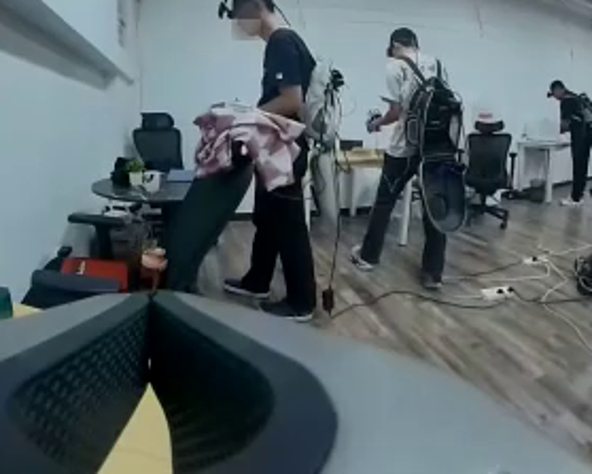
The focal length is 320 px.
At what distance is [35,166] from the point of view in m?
0.880

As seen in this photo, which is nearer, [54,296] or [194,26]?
[54,296]

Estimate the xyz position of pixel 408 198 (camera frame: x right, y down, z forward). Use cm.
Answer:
(86.6, -26.0, 262.6)

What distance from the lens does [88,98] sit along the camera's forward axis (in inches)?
54.39

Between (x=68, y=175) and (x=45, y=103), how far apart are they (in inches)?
15.74

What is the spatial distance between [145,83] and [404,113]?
2055 millimetres

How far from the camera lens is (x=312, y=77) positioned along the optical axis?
53.77 inches

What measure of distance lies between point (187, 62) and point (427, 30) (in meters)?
2.455

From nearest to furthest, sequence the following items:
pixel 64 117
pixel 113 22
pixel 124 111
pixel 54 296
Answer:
pixel 54 296
pixel 64 117
pixel 113 22
pixel 124 111

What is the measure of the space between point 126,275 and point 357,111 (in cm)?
267.7

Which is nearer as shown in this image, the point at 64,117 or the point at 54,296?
the point at 54,296

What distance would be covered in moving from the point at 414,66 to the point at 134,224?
1.912 metres

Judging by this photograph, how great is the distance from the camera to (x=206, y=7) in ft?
7.434

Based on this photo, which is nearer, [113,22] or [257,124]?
[257,124]

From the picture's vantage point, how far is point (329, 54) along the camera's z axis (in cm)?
276.6

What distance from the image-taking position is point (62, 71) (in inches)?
40.26

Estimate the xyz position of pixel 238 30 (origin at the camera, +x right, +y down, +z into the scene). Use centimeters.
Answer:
(-19.8, -92.0, 125.9)

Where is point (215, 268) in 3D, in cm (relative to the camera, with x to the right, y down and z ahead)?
(-52.7, 22.9, 220.2)

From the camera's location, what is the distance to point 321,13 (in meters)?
2.610

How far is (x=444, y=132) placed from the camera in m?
1.839

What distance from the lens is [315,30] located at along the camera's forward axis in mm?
2648

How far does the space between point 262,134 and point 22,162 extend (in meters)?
0.817

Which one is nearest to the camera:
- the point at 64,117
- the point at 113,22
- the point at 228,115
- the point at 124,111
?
the point at 228,115
